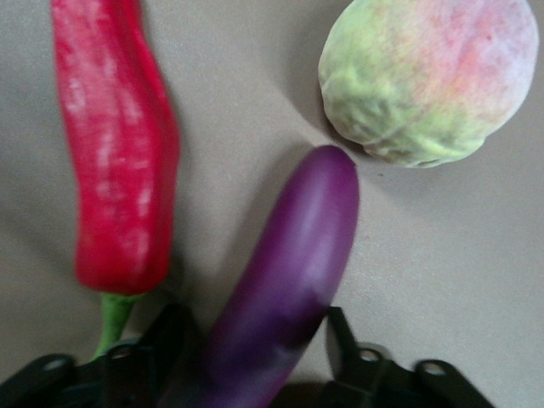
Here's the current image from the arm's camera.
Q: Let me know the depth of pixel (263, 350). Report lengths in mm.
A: 127 mm
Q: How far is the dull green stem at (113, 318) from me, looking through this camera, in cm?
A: 12.6 cm
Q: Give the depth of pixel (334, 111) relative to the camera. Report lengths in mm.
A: 135 mm
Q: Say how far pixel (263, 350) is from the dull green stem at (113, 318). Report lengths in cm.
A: 5.9 cm
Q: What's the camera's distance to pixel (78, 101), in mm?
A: 105 mm
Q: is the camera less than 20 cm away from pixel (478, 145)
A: Yes
